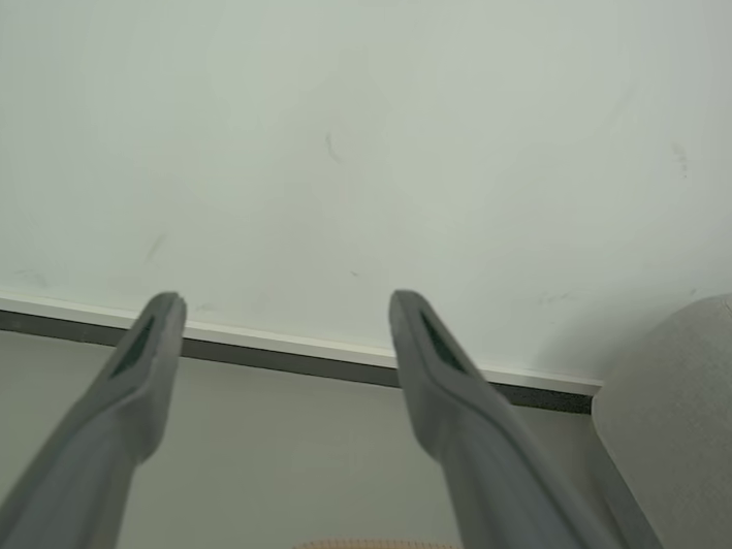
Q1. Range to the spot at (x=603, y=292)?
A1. ~78.0cm.

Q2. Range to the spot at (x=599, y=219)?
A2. ~71.2cm.

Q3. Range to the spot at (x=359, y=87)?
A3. ~57.7cm.

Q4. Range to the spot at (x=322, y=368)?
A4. ~79.5cm.

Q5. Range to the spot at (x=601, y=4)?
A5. ~56.8cm.

